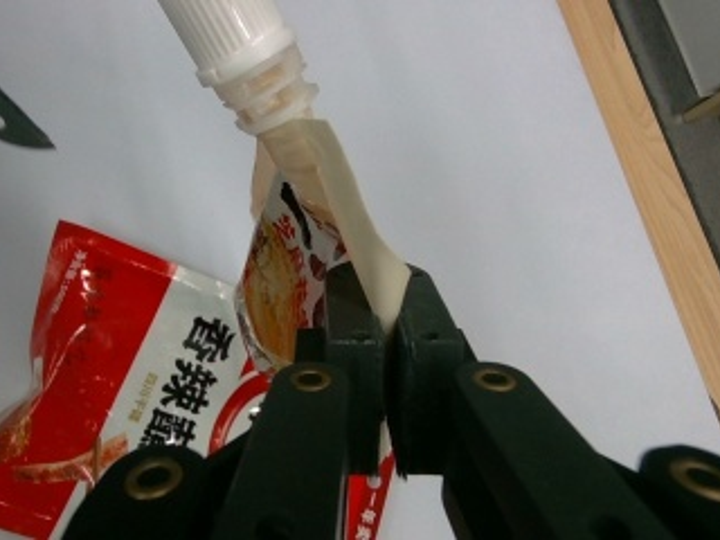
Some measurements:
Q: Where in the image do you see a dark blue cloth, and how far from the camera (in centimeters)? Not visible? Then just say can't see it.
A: can't see it
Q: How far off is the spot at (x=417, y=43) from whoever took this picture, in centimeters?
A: 38.4
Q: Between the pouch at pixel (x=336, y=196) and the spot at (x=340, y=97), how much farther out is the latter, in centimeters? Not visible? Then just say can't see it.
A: 26.4
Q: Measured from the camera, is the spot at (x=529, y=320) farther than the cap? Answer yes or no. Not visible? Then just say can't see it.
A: Yes.
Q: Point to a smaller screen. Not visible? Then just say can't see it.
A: can't see it
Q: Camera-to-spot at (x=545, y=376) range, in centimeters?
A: 34.6
